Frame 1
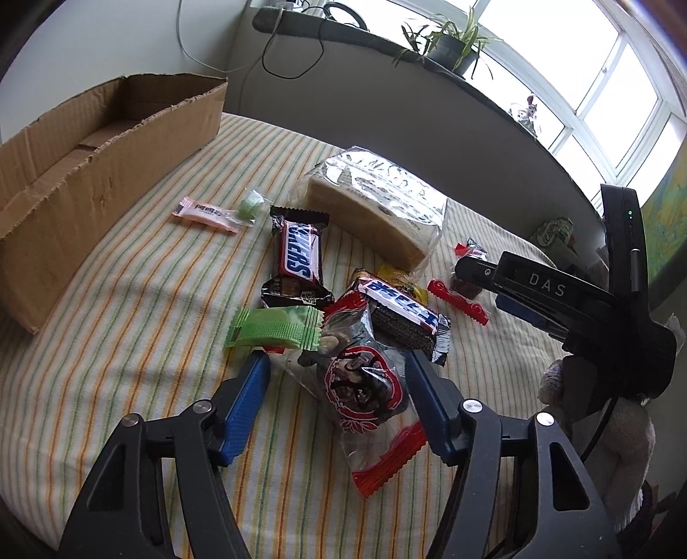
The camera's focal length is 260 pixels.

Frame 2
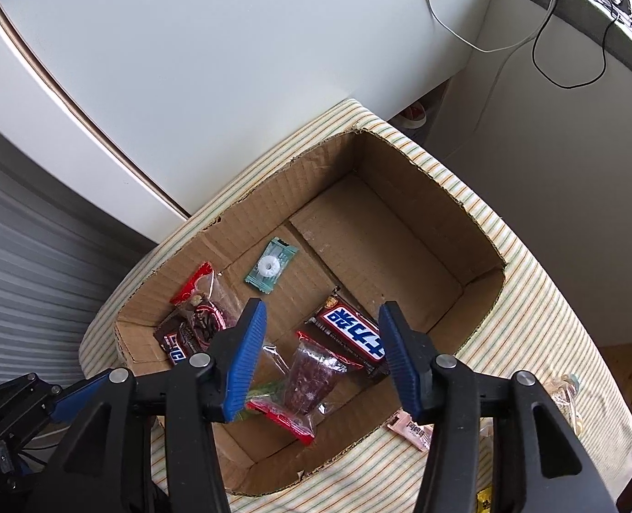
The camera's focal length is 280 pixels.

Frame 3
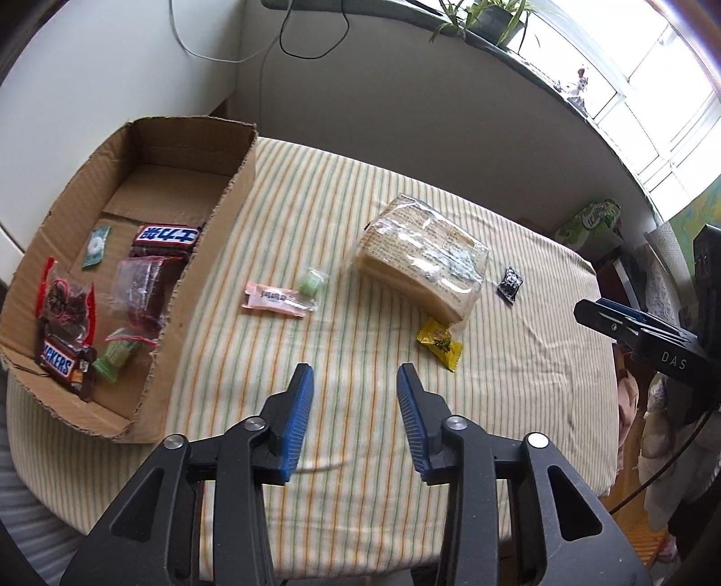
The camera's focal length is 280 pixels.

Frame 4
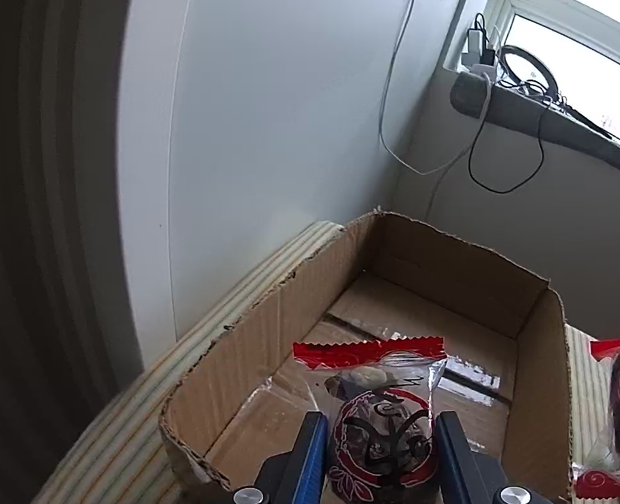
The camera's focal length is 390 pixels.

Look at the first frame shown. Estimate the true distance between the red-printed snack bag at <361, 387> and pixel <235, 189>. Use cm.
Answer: 16.9 cm or so.
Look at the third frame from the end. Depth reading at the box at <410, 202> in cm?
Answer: I'd estimate 21.6 cm.
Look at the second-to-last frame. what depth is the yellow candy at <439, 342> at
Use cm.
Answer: 22.5 cm, roughly.
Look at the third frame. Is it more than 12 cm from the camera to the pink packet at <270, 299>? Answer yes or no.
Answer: yes
